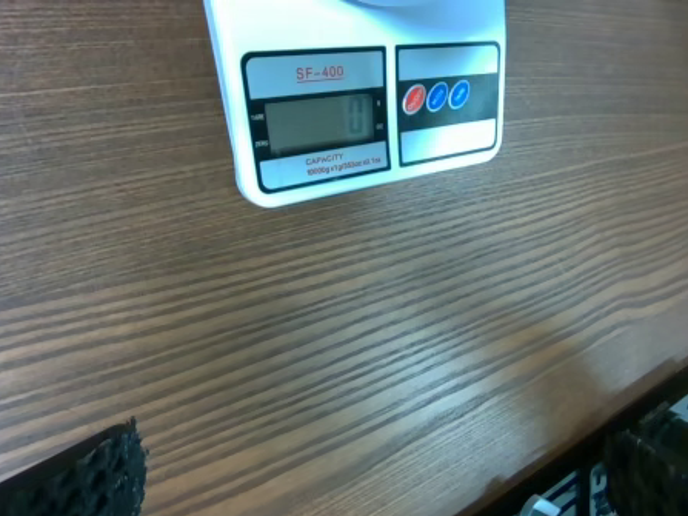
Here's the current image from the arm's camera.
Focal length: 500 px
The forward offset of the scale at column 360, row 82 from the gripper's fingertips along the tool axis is 16.4cm.
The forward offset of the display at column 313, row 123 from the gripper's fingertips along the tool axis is 14.9cm.
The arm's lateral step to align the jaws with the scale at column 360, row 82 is 1.2cm to the left.
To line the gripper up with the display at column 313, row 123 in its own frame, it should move 3.2cm to the left and 3.8cm up.
